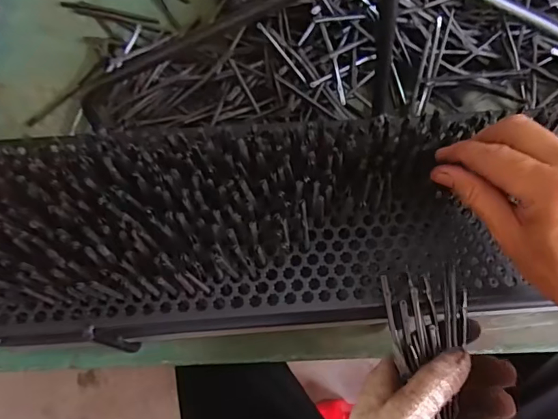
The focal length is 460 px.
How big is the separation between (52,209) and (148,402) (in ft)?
2.492

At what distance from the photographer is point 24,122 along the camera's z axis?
48.9 cm

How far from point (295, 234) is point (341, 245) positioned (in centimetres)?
3.3

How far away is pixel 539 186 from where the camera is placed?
0.216 meters

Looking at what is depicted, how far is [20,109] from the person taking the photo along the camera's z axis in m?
0.499

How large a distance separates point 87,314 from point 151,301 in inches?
1.60

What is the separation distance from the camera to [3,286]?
0.309m

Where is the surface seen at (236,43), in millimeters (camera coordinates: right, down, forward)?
(-34, -151, 477)

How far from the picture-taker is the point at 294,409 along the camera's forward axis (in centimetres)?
48.6

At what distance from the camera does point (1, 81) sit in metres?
0.516

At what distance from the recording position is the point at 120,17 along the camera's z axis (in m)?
0.525

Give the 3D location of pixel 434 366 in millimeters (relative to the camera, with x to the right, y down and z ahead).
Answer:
(97, 98, 265)

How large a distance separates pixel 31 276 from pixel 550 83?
1.500 ft

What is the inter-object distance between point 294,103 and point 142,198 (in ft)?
0.579

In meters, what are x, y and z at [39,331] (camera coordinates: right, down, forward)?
(-0.157, 0.085, 0.330)

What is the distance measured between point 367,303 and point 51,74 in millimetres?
394

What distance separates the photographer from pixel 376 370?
289 mm

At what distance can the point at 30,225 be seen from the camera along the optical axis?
1.045 feet
